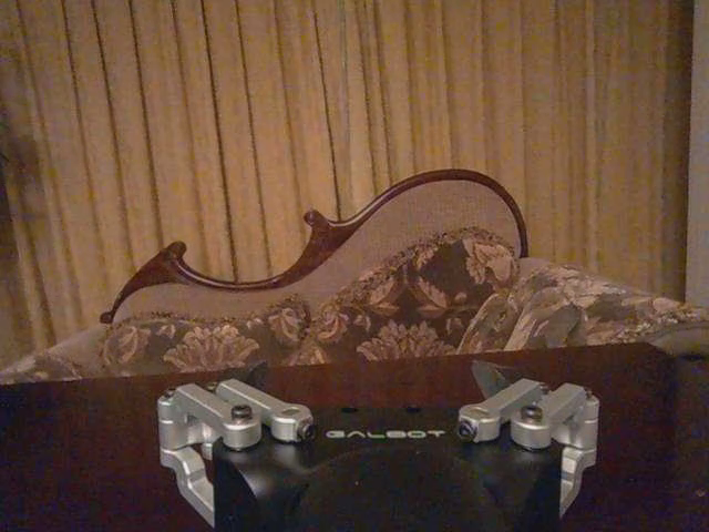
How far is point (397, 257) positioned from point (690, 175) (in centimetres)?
130.2

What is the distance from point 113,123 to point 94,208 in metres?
0.445

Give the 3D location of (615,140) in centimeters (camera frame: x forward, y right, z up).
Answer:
(211.0, 130.9, 63.1)

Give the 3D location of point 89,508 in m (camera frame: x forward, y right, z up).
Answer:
(0.307, -0.186, -0.172)

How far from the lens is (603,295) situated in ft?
3.420

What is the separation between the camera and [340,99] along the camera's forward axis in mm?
2099

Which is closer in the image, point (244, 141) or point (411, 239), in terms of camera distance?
point (411, 239)

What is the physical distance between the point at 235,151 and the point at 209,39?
53.9 centimetres

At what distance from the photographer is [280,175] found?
2176 mm

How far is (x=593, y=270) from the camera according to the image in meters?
2.166

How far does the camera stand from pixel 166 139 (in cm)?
215.1

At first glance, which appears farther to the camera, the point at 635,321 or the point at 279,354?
the point at 279,354

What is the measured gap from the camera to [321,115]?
6.903ft

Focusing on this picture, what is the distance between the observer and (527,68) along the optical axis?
81.67 inches

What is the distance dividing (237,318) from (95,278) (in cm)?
121.6

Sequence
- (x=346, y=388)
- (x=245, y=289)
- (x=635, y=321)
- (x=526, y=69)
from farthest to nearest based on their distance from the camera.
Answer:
(x=526, y=69)
(x=245, y=289)
(x=635, y=321)
(x=346, y=388)

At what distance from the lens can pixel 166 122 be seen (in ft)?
7.010

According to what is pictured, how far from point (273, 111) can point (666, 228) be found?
2058 millimetres

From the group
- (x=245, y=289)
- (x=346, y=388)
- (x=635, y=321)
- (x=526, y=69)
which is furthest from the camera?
(x=526, y=69)

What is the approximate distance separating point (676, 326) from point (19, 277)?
277.1 cm

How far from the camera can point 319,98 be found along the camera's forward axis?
2092mm

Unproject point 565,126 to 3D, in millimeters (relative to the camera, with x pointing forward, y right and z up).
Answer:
(2109, 1061, 695)

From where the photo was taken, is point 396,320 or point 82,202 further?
point 82,202
